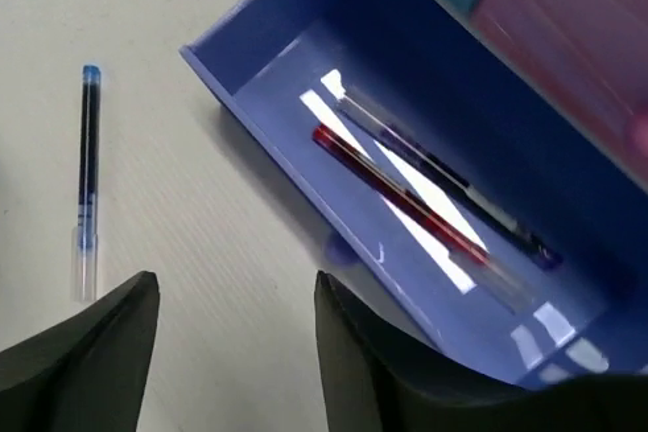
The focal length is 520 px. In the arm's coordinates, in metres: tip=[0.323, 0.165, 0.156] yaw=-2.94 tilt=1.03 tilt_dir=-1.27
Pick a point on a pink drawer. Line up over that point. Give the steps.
Pink drawer: at (576, 16)
Spot straight below the gripper: (286, 291)
Error right in the image ≈ 0.101 m
Error up in the image ≈ 0.081 m
Image right, in the arm's axes = (cos(yaw), sin(yaw)) = (cos(-2.94), sin(-2.94)) = (-0.980, -0.200)
Image up, in the arm's axes = (-sin(yaw), cos(yaw)) = (0.200, -0.980)
Move = error right × image right + error up × image up = 0.101 × (-0.980, -0.200) + 0.081 × (0.200, -0.980) = (-0.083, -0.100) m
New position = tip + move = (0.323, 0.165) + (-0.083, -0.100) = (0.240, 0.065) m
Distance to move = √((-0.083)² + (-0.100)²) = 0.130 m
Lined up already (within 0.02 m)? 0.130 ≥ 0.02, so no
